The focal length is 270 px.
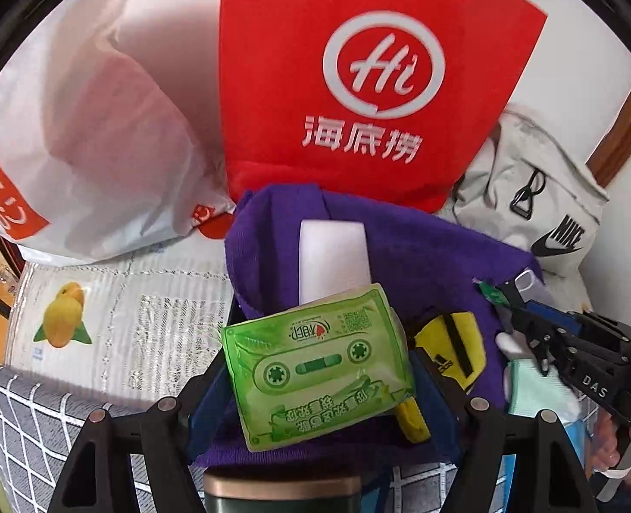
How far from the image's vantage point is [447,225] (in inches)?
9.53

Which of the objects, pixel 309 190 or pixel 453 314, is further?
pixel 309 190

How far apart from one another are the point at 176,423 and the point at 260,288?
0.12 meters

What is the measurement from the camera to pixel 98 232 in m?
0.15

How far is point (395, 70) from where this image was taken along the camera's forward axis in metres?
0.14

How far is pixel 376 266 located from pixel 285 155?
125 mm

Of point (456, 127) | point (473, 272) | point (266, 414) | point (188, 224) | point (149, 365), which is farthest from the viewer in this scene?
point (473, 272)

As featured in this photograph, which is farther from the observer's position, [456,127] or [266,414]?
[456,127]

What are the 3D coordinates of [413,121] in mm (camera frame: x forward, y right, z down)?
(178, 75, -107)

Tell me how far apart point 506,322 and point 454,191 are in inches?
6.68

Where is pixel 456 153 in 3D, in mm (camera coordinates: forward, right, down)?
(202, 125, -95)

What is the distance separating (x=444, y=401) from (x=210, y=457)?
0.11m

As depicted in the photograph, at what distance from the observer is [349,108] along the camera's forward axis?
172 millimetres

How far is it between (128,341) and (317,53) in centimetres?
24.8

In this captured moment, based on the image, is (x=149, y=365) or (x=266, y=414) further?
(x=149, y=365)

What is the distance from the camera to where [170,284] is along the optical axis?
0.641ft

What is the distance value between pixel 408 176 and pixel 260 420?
0.22 meters

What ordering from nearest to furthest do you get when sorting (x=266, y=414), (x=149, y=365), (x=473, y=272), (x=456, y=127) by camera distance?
(x=266, y=414), (x=149, y=365), (x=456, y=127), (x=473, y=272)

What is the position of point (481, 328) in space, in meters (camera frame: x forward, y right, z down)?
(0.216, 0.163, 0.067)

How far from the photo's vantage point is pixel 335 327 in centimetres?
10.0

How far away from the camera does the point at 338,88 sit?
0.16m

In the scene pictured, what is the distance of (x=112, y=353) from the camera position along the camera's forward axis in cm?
15.3

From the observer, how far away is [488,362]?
0.20 meters
